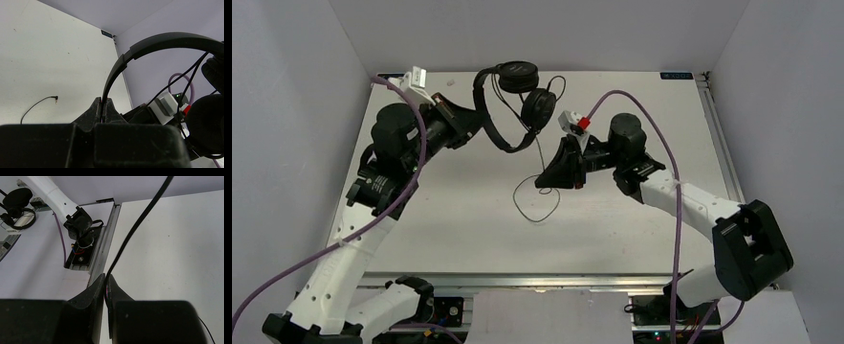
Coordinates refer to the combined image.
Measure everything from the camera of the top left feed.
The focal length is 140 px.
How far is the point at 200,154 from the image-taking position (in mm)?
164

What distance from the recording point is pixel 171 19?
767 mm

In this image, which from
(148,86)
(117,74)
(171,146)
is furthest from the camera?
(148,86)

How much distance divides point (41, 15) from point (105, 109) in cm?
60.7

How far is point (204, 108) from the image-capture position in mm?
168

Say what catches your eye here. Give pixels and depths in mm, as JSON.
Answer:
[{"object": "headband", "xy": [168, 38], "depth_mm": 94}]

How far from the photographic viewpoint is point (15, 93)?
0.405 meters

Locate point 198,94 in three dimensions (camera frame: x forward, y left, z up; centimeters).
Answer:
(68.8, -45.1, -4.4)

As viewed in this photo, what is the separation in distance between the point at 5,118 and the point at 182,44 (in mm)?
450

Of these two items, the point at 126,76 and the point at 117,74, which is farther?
the point at 126,76

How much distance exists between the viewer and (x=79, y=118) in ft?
0.291

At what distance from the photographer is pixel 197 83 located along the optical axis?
68.9 cm

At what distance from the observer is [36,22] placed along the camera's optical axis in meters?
0.529

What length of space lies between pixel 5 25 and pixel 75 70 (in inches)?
10.98

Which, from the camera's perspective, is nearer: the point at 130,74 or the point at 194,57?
the point at 194,57

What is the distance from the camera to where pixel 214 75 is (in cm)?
12.2

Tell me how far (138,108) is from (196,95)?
54.4 cm

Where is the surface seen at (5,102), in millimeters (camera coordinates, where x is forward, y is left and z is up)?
(380, 291, -49)
